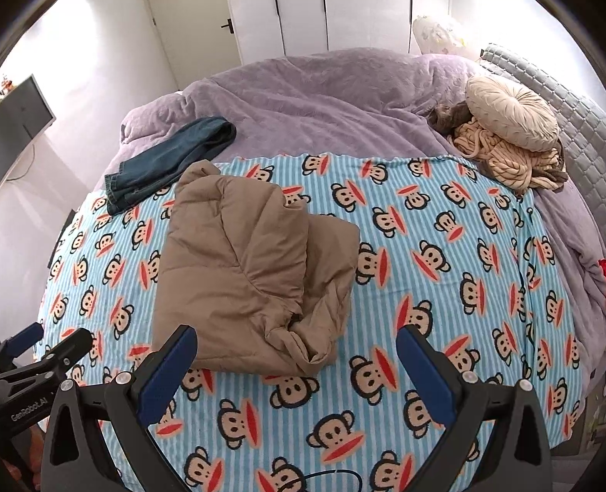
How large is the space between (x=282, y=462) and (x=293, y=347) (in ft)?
0.679

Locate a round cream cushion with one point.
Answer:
[510, 113]

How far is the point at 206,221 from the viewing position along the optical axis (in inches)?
12.97

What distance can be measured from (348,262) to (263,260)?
4.50 inches

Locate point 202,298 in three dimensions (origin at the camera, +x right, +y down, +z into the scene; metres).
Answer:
(-0.125, 0.064, 0.270)

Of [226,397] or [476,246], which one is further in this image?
[476,246]

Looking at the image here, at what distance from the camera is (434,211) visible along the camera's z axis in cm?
47.8

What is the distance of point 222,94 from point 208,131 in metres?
0.264

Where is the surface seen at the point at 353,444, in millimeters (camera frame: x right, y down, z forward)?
(76, 286, 249)

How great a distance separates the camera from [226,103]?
0.730m

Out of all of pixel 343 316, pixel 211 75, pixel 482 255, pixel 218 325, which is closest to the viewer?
pixel 218 325

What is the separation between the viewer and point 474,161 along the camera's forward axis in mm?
560

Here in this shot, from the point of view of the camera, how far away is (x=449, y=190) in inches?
19.68

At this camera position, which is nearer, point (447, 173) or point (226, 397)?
point (226, 397)

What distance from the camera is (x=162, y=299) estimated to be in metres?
0.281

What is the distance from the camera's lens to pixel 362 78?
2.279 feet

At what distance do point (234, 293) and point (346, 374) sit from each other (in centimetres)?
20.5

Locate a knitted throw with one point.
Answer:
(499,159)

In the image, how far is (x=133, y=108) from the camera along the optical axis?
1.484m
